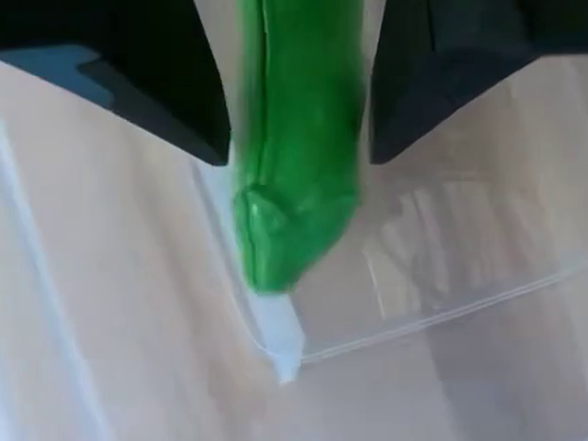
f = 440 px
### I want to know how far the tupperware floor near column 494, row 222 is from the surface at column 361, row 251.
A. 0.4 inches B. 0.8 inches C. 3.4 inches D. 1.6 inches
D. 1.6 inches

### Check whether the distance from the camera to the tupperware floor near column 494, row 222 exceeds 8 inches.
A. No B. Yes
A. No

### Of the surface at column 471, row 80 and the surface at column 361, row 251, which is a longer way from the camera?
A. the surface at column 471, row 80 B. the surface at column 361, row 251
B. the surface at column 361, row 251

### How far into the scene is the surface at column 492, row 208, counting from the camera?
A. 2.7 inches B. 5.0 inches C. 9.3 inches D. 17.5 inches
B. 5.0 inches

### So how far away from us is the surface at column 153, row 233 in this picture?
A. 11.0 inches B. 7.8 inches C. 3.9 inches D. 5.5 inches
D. 5.5 inches

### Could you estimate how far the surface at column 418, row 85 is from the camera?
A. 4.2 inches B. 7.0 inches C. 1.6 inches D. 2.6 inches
D. 2.6 inches

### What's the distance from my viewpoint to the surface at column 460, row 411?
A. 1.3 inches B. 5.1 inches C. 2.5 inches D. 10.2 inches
B. 5.1 inches

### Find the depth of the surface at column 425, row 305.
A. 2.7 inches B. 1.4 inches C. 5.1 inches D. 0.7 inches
C. 5.1 inches

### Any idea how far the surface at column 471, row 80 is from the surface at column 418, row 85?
0.3 inches.

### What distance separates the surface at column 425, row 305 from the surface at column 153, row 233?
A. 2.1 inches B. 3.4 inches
B. 3.4 inches

